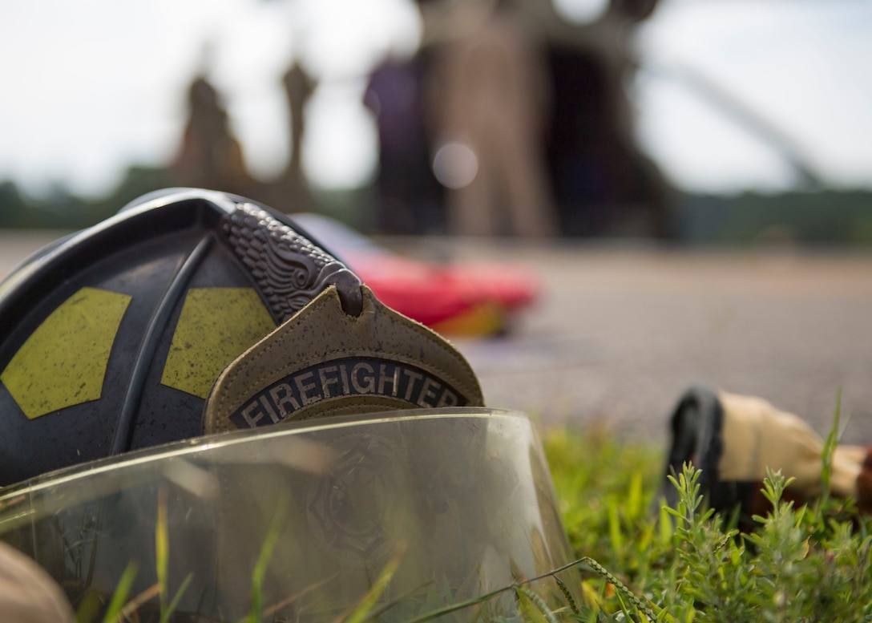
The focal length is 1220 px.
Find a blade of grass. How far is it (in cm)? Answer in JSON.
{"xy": [161, 547], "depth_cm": 77.6}
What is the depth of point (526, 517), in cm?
89.0
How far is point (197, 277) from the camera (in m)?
0.958
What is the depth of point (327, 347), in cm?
88.2
